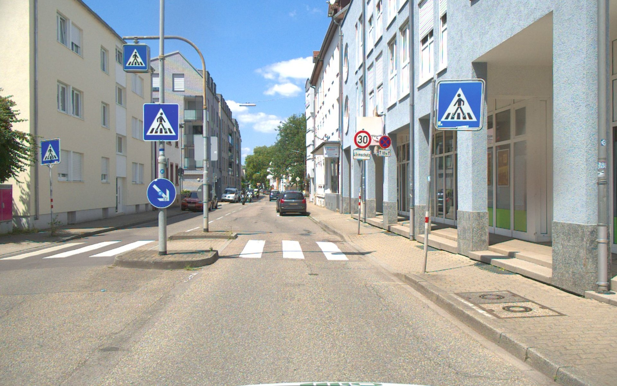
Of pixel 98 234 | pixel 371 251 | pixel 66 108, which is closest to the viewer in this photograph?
pixel 371 251

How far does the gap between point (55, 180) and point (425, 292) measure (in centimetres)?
1812

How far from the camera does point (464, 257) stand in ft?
36.4

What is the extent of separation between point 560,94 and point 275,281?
5246 millimetres

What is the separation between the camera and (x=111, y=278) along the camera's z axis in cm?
894

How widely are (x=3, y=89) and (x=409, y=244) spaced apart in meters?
15.7

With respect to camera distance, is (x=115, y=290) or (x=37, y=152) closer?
(x=115, y=290)

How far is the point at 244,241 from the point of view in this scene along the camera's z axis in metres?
15.5

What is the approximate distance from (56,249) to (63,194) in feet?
29.3

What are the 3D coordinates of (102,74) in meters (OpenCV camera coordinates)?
(-10.96, -5.70, 26.87)

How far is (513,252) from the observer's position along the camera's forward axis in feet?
32.3

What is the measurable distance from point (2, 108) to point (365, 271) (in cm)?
1279

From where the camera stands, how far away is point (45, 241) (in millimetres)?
16340

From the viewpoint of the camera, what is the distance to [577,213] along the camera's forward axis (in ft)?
23.7

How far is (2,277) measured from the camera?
31.1 feet

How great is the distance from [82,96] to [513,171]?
2006cm

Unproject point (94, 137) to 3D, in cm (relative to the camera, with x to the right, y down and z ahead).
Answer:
(-1086, -249, 2580)

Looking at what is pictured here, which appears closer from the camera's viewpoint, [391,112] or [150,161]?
[391,112]

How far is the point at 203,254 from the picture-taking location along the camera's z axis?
36.4ft

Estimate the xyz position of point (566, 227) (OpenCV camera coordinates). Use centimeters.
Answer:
(363, 52, 744)

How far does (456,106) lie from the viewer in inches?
352

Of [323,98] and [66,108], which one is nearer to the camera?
[66,108]

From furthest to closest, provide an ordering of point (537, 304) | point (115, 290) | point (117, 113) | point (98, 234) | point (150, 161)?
point (150, 161), point (117, 113), point (98, 234), point (115, 290), point (537, 304)
